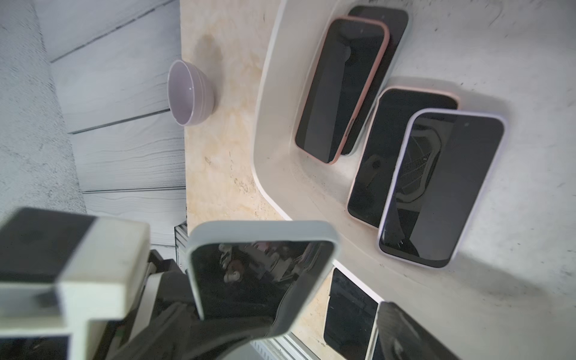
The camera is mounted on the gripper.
Q: For alignment with the top phone at (357, 36), would you move the gripper left or right?
A: right
Q: Looking down the gripper's axis, how far ahead of the tips is the top phone at (357, 36)?
A: about 20.5 cm
